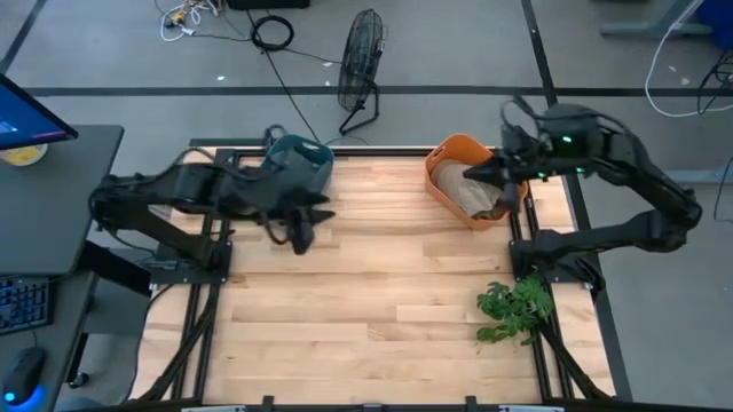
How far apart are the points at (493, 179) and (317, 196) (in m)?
0.332
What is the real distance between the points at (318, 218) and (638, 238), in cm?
62.9
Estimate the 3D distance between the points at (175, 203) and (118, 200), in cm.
15.4
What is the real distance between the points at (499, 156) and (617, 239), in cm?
33.8
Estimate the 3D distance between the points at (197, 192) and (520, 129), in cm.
52.7
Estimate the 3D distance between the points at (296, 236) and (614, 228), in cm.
67.2
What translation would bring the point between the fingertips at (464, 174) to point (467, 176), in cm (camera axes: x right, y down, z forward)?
0.5, 0.5, -0.5
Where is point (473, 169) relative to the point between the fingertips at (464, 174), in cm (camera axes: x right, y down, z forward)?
1.4, -0.8, -1.3
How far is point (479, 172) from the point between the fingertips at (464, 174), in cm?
3.5
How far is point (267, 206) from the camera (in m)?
0.593
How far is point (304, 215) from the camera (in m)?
0.626
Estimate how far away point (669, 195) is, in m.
0.603
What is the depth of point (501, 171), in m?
0.658
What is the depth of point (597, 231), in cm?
81.0
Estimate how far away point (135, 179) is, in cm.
59.7
